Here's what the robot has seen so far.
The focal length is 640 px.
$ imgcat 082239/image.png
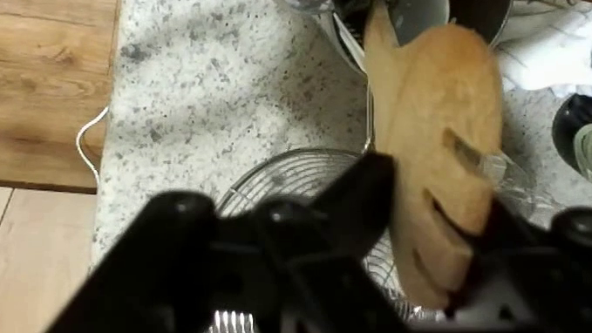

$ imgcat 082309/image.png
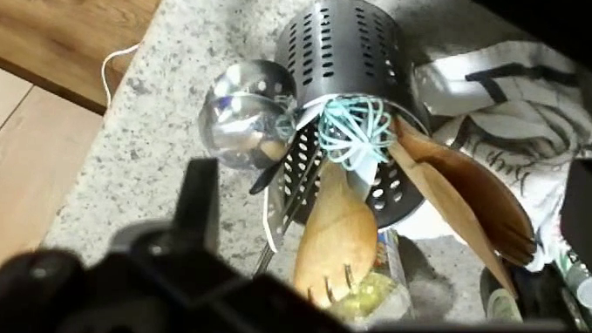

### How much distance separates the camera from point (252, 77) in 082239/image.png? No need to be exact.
roughly 58 centimetres

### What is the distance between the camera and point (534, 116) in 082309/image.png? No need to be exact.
roughly 57 centimetres

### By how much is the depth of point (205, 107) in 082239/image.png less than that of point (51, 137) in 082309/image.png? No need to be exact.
82 centimetres

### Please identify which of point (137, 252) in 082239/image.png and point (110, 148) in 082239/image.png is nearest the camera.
point (137, 252) in 082239/image.png

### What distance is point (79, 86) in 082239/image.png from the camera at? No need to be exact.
roughly 143 centimetres

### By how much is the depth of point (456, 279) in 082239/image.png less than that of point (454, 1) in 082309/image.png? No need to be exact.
43 centimetres

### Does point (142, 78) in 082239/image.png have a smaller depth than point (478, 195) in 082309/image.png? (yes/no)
no

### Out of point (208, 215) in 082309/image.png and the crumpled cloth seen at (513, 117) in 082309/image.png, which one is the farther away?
the crumpled cloth seen at (513, 117) in 082309/image.png

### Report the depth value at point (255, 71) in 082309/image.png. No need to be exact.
roughly 38 centimetres

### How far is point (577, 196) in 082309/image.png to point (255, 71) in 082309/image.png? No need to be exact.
roughly 25 centimetres

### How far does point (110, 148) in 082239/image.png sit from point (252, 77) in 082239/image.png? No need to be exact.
roughly 15 centimetres

